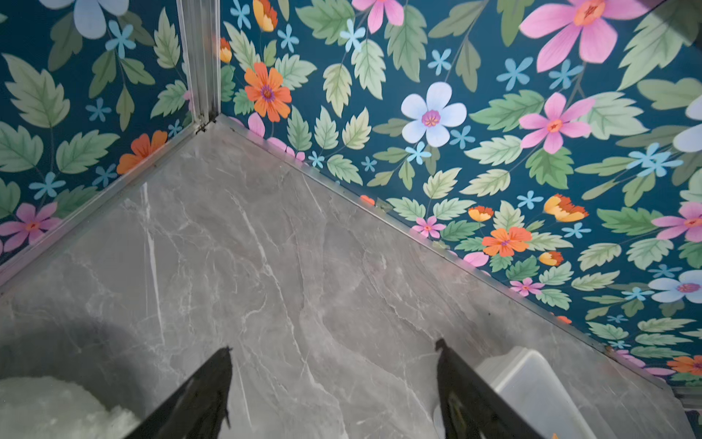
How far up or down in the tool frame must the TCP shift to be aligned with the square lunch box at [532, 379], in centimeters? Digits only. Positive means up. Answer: -25.2
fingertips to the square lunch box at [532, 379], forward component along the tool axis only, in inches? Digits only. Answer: 5.9
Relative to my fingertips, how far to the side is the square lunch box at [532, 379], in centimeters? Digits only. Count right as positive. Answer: 27.2
